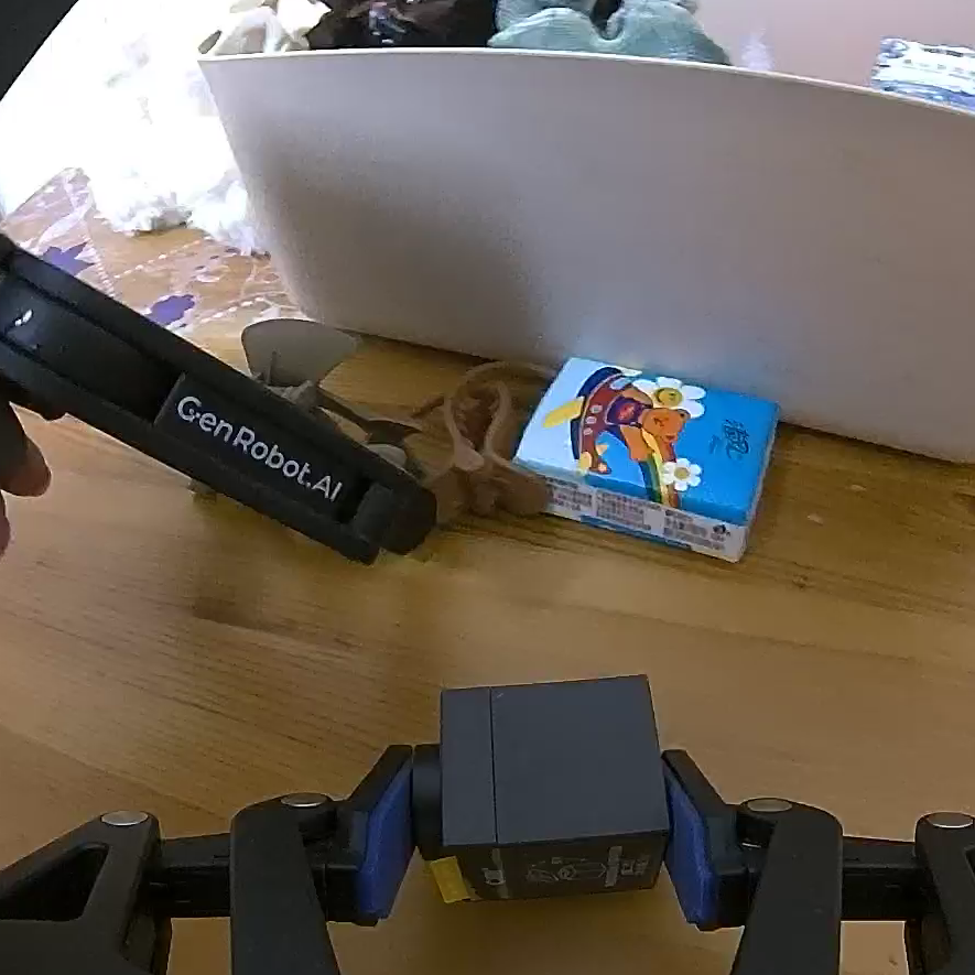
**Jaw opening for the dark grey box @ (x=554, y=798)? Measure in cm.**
3.3 cm

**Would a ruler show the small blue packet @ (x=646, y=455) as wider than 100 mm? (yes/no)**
No

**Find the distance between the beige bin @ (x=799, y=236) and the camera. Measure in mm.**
186 mm

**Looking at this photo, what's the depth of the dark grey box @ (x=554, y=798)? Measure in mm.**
117 mm

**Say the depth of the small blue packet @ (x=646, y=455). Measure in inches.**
8.8 in

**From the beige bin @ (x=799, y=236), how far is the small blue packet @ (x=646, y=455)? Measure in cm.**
7.3 cm

